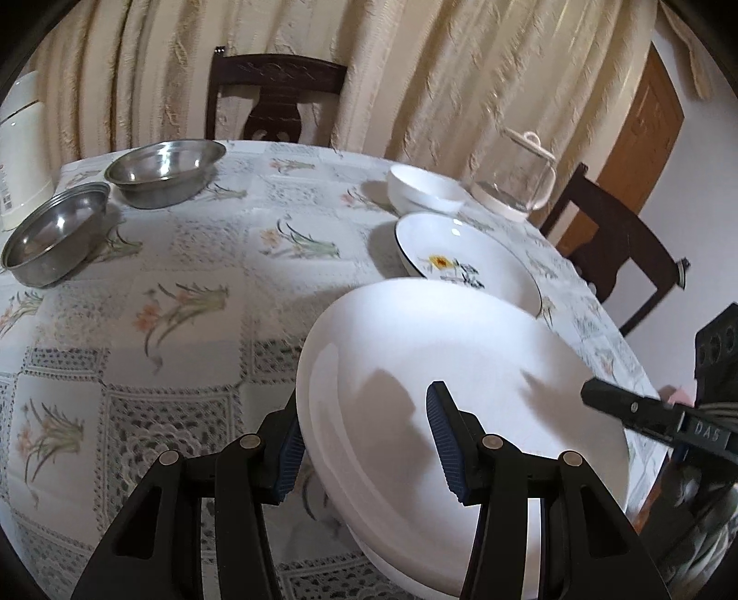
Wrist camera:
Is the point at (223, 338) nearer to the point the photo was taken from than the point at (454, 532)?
No
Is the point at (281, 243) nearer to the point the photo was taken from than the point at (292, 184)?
Yes
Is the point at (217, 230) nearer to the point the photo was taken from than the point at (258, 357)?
No
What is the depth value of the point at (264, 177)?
~354 millimeters
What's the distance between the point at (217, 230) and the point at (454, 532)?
~311 millimeters
